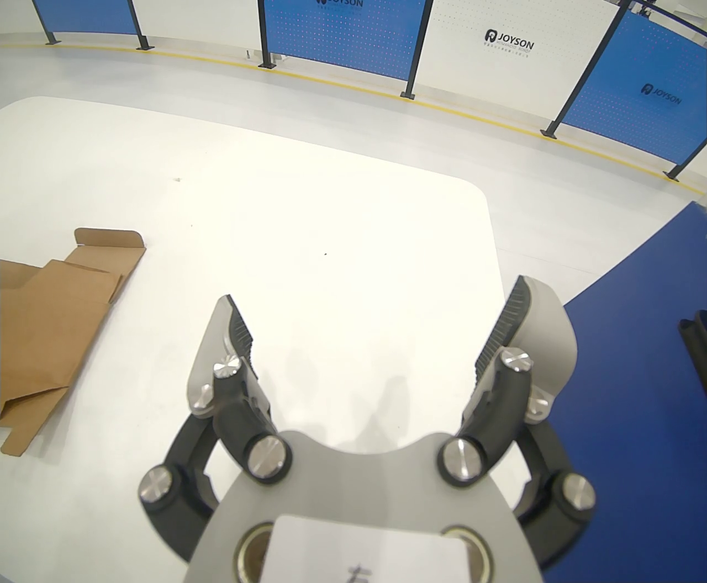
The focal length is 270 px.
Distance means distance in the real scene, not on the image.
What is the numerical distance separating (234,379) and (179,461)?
0.025 meters

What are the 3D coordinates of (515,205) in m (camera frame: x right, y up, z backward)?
(0.984, 0.482, -1.715)

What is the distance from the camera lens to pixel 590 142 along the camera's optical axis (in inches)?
94.63

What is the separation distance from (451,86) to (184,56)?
2.779 m

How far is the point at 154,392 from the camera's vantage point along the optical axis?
0.210 metres

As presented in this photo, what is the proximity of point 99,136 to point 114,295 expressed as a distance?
1.231ft

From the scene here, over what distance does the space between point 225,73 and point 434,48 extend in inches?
76.65

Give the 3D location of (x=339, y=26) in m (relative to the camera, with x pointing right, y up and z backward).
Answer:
(-0.221, 2.283, -2.267)

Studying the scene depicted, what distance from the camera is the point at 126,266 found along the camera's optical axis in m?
0.274

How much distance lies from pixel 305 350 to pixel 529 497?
0.210 meters

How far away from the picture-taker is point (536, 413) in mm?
79

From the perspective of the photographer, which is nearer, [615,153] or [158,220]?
[158,220]

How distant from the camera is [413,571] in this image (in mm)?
40

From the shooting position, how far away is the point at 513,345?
8.6 cm

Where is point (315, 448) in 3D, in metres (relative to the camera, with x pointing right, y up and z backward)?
(-0.011, -0.040, -0.061)

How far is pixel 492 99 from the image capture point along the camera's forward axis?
7.834 ft

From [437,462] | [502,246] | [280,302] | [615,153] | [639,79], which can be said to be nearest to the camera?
[437,462]

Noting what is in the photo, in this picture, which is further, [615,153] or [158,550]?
[615,153]

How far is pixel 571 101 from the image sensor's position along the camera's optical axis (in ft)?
7.256

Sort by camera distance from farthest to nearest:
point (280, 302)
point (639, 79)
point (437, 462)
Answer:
point (639, 79) → point (280, 302) → point (437, 462)

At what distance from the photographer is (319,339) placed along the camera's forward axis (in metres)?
0.262

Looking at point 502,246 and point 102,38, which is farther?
point 102,38

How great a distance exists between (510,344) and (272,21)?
3459 mm
